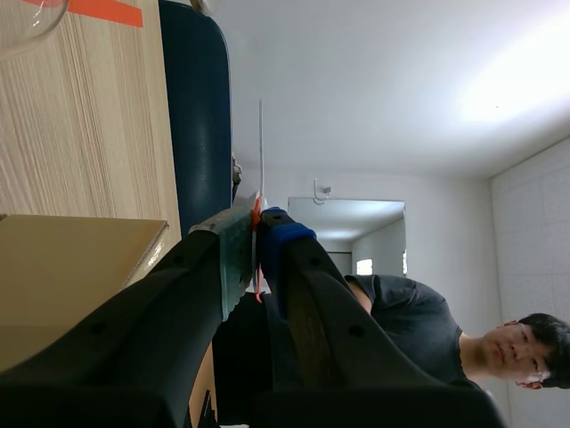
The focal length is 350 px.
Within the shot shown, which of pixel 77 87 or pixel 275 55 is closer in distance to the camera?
pixel 77 87

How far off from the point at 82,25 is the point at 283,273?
310mm

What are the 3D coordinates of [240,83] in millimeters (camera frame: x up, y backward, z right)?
(608, -1642, -234)

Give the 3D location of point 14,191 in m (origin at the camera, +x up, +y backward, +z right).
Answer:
(0.013, -0.223, -0.179)

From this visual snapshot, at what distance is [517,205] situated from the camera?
2.42 metres

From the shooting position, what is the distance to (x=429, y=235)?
8.680 ft

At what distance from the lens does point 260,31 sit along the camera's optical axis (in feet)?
4.26

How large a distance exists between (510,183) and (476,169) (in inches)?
9.90

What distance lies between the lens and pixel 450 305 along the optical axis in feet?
8.35

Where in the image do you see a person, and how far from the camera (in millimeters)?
[401, 312], 936 millimeters

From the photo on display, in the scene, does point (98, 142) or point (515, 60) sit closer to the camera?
point (98, 142)

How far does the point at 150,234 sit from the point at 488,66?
5.498 ft

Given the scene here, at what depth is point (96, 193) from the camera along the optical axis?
0.32 m

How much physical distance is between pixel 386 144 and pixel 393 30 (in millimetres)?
1008

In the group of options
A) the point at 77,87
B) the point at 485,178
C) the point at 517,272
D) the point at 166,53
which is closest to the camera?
the point at 77,87

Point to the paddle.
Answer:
(260,152)

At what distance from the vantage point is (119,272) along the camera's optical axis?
173 millimetres

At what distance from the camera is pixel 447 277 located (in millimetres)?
2583

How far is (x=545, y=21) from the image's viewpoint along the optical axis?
121.0 centimetres
